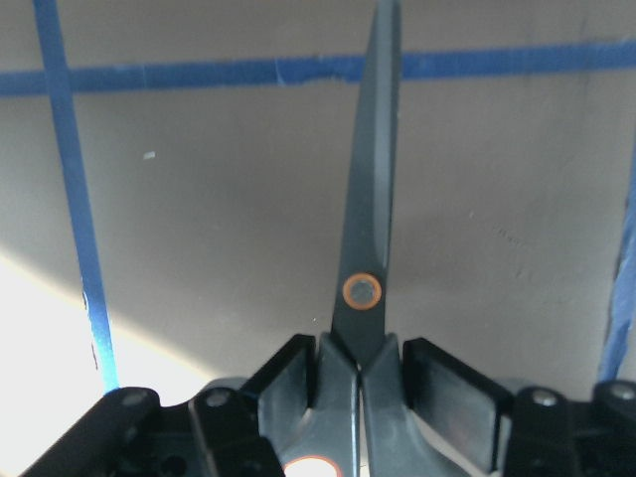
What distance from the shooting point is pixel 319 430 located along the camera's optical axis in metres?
0.133

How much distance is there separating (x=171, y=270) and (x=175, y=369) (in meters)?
0.050

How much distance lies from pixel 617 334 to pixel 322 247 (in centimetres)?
13.8

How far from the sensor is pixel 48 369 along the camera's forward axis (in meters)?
0.227

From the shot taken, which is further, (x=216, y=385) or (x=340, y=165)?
(x=340, y=165)

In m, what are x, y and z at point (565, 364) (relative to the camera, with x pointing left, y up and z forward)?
(-0.110, -0.058, 0.213)

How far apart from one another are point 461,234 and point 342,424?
0.102 meters

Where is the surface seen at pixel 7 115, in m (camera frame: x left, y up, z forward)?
(0.136, 0.052, 0.197)

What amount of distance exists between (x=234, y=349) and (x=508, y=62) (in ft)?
0.562

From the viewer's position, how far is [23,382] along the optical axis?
0.755 feet

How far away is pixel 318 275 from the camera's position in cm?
20.8

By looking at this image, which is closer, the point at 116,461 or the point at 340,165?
the point at 116,461

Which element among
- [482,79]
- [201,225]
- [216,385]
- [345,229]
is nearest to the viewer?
[216,385]

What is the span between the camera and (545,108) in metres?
0.185

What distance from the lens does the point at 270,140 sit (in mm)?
194

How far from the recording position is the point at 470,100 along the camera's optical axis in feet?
0.610

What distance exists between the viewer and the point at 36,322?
0.726 ft

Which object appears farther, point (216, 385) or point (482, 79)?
point (482, 79)

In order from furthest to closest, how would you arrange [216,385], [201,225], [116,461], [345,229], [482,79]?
1. [201,225]
2. [482,79]
3. [345,229]
4. [216,385]
5. [116,461]

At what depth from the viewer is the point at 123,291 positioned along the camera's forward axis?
215 mm

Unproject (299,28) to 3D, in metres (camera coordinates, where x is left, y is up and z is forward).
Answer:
(0.010, 0.082, 0.182)

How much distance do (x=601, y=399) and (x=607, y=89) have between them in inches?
5.26

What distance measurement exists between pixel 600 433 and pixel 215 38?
18.1 cm
